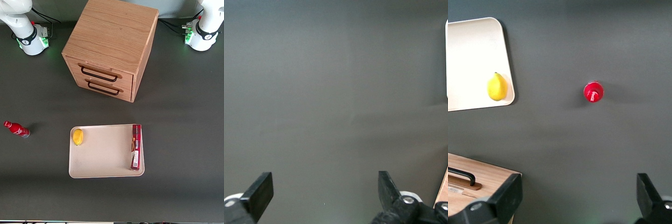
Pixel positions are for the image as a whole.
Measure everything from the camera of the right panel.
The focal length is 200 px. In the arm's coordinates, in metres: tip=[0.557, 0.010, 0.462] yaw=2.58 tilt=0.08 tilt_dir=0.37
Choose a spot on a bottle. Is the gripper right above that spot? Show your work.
Bottle: at (593, 92)
Where the gripper would land: (593, 98)
Error right in the picture ≈ 0.003 m
Error up in the picture ≈ 0.030 m
Picture right, in the arm's axes = (cos(yaw), sin(yaw)) = (cos(2.58), sin(2.58)) = (-0.846, 0.533)
Picture up, in the arm's axes = (-sin(yaw), cos(yaw)) = (-0.533, -0.846)
Move = error right * picture right + error up * picture up = 0.003 * (-0.846, 0.533) + 0.030 * (-0.533, -0.846) = (-0.019, -0.024) m
New position = tip + move = (0.557, 0.010) + (-0.019, -0.024) = (0.538, -0.014) m
Length of the move = sqrt((-0.019)^2 + (-0.024)^2) = 0.031 m
Lined up (within 0.02 m)? 0.031 >= 0.02, so no
